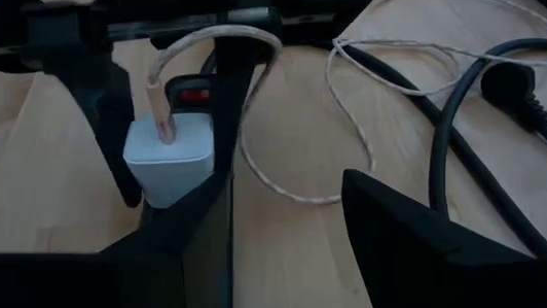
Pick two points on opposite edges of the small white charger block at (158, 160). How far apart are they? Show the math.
Physical size ≈ 4.3 cm
Opposite edges: (125, 160), (213, 160)
Size in the image = 213 - 125 = 88 px
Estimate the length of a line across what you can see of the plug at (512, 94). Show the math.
Physical size ≈ 5.4 cm
Opposite edges: (500, 64), (526, 130)
Size in the image = sqrt((526 - 500)^2 + (130 - 64)^2) = 71 px
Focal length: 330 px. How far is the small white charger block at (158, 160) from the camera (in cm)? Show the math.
Depth = focal length * physical size / size in the image = 330 * 4.3 / 88 = 16.1 cm
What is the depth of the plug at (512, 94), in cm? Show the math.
Depth = focal length * physical size / size in the image = 330 * 5.4 / 71 = 25.1 cm
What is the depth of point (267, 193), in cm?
21.3
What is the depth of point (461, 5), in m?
0.354
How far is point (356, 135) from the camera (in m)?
0.243
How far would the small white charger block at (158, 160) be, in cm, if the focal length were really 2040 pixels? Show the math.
Depth = focal length * physical size / size in the image = 2040 * 4.3 / 88 = 99.7 cm
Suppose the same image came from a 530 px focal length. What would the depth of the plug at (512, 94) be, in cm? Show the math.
Depth = focal length * physical size / size in the image = 530 * 5.4 / 71 = 40.3 cm
